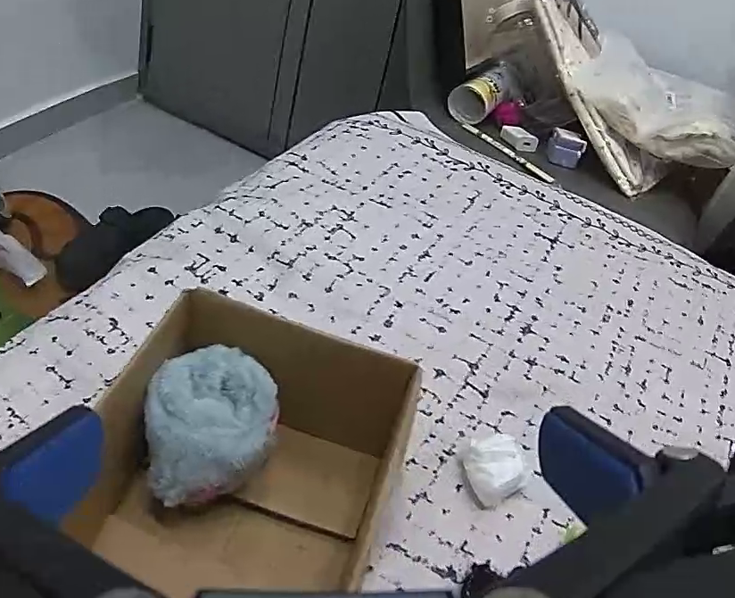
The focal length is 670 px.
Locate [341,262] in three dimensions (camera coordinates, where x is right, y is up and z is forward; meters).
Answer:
(-0.023, 0.032, 0.590)

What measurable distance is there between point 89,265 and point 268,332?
834 mm

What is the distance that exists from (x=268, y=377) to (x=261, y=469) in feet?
0.216

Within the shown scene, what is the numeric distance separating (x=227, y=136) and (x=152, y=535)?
1423 mm

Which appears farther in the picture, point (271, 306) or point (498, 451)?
point (271, 306)

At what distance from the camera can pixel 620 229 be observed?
72.6cm

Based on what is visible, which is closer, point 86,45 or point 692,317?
point 692,317

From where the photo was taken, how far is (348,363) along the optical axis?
0.397 meters

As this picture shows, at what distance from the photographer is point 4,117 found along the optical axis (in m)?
1.340

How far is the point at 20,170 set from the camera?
135.9 cm

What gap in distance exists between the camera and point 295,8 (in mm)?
1378

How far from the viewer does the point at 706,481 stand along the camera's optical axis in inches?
3.40

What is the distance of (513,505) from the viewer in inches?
17.03

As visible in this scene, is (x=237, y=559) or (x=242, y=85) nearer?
(x=237, y=559)

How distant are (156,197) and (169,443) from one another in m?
1.164

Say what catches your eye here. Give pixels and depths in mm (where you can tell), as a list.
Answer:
- fluffy blue plush (211, 431): 352 mm
- cardboard box (385, 444)
- bed (555, 284): 631 mm
- crumpled white wad (494, 467): 423 mm

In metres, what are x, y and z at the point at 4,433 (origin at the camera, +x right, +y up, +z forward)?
(-0.236, -0.092, 0.384)

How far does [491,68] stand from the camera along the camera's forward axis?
99.2 centimetres
